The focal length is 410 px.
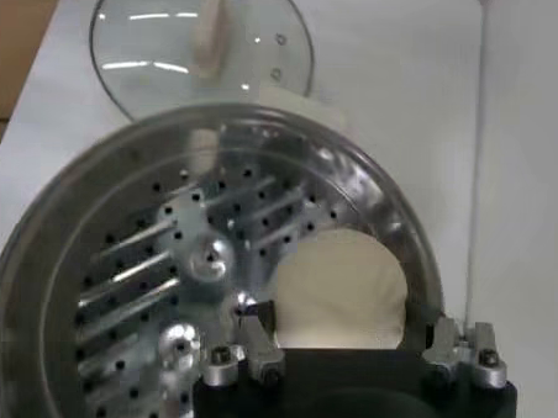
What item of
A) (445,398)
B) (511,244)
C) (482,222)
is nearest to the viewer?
(445,398)

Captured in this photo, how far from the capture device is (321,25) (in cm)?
57.7

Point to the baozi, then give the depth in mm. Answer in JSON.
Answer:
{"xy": [336, 282], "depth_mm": 223}

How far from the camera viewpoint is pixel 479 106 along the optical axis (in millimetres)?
590

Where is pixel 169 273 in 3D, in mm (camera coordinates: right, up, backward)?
(-86, -51, -331)

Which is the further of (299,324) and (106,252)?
(106,252)

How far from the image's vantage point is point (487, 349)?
0.149m

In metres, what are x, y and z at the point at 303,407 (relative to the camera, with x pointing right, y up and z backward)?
(0.008, -0.065, -0.131)

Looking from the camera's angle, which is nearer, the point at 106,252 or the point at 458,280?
the point at 106,252

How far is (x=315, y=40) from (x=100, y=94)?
0.949 ft

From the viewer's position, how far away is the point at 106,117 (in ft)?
1.659

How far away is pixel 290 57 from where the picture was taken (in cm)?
55.6

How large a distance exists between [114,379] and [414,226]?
0.250 metres

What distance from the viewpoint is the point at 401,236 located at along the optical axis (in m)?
0.302

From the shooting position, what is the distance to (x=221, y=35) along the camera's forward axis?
0.496m

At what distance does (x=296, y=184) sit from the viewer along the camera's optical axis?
0.347 metres

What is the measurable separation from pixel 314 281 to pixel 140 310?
0.163 m

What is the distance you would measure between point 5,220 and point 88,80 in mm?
185

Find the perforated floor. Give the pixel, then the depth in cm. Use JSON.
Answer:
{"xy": [131, 295], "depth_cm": 32.3}
